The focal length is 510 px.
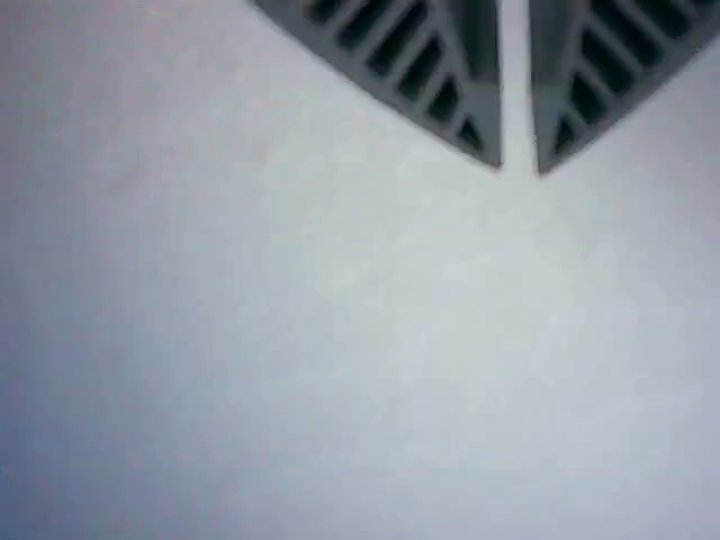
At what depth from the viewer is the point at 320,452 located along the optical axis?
6.74 inches

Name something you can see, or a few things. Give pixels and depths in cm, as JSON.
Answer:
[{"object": "white paper", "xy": [339, 360], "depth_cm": 18.8}]

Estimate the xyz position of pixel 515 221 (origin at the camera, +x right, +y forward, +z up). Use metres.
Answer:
(0.064, 0.208, 0.019)

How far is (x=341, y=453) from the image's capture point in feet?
0.558

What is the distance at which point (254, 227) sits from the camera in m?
0.221

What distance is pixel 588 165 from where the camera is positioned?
21.6 cm

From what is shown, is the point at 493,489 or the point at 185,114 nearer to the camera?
the point at 493,489

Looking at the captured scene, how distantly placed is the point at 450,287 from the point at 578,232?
0.056 meters

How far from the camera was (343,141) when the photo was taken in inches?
9.00

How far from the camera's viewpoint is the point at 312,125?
8.75 inches

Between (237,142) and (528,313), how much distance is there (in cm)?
14.1

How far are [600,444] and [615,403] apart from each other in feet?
0.050

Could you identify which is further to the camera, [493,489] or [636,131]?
[636,131]

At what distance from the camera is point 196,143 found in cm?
22.4

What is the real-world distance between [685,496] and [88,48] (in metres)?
0.263

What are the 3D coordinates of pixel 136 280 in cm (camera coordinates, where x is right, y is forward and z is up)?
(-9.5, 21.7, -0.5)

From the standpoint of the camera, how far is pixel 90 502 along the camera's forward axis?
0.566 feet
